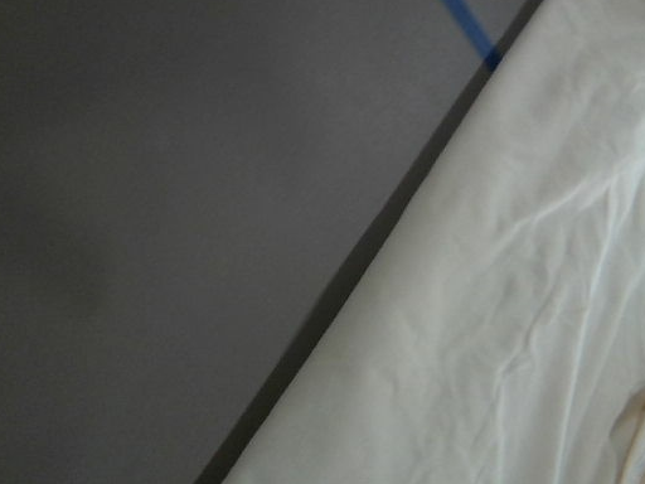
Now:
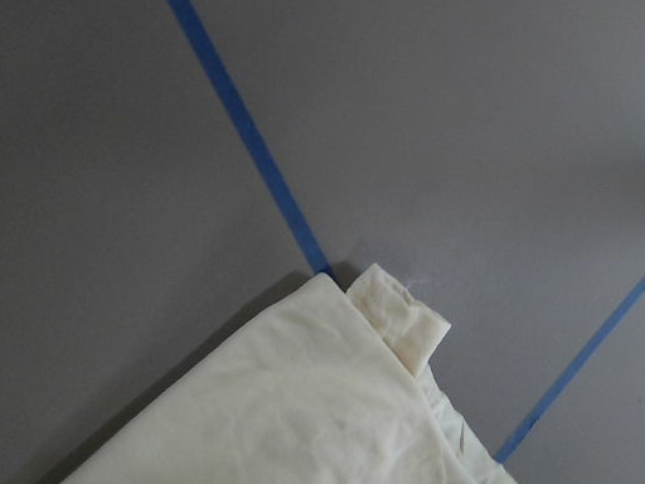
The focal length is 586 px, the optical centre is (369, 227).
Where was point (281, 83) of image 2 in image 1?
out of view
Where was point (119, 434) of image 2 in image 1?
[372, 256]
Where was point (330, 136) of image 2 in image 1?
out of view
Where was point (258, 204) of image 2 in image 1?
out of view
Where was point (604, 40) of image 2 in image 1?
out of view
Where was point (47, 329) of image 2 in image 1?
[285, 162]
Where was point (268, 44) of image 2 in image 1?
out of view
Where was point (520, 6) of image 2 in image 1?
out of view
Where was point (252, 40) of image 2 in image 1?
out of view
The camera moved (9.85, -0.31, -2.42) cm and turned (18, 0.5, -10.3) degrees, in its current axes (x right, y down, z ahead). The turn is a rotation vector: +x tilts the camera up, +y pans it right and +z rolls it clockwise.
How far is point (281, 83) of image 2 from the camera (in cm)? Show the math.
In image 1: out of view, so can't triangulate
Depth by eye ≈ 30.4 cm
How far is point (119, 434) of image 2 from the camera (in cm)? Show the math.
In image 1: (372, 256)
Lens distortion: small
With the camera's turn undone = (372, 256) rotated by (-18, -0.5, 10.3) degrees = (344, 449)
Shift in x = 344 − 119 = 225 px
Pixels from centre = 344 − 369 = -25 px
Depth = (focal length × move right − pixels from centre × move ahead) / shift = (586 × 9.85 − (-25) × (-2.42)) / 225 = (5772.1 − 60.5) / 225 = 5711.6 / 225 = 25.4 cm
